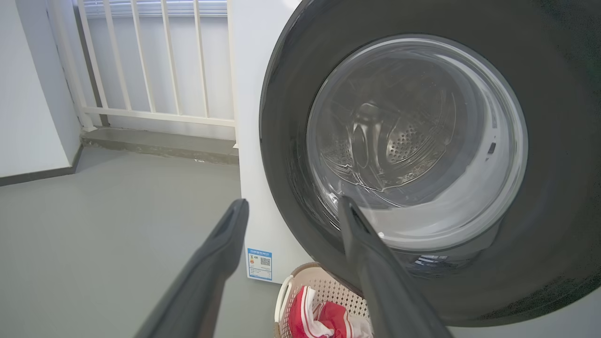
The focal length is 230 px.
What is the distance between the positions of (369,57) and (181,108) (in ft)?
4.12

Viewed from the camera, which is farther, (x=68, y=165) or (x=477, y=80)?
(x=68, y=165)

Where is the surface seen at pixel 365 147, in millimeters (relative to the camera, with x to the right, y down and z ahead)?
(137, -30, 467)

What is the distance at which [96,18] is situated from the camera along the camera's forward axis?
116.8cm

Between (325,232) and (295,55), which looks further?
(325,232)

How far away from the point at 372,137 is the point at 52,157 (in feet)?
4.71

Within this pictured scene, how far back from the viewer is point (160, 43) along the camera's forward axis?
1187mm

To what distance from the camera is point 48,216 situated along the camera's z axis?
84.4 centimetres

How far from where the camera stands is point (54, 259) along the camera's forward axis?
672 mm

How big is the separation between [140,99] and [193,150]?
441mm

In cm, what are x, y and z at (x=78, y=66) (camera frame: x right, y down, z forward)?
(-126.5, -55.5, 129.4)

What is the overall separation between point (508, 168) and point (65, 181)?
1620 mm

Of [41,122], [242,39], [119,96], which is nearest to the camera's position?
[242,39]

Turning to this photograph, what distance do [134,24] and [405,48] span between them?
4.506ft

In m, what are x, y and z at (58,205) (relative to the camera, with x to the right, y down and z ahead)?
(-0.968, 0.175, 0.907)

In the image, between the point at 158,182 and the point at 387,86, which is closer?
the point at 387,86

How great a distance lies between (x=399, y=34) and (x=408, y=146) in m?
0.21

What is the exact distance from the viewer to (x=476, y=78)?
356 mm

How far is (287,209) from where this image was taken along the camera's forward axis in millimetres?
464

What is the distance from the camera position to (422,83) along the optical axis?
0.39 meters

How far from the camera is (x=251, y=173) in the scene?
484mm

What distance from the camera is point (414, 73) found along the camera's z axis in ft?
1.25

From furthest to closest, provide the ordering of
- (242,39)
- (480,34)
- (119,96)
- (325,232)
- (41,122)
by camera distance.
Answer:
1. (119,96)
2. (41,122)
3. (325,232)
4. (242,39)
5. (480,34)
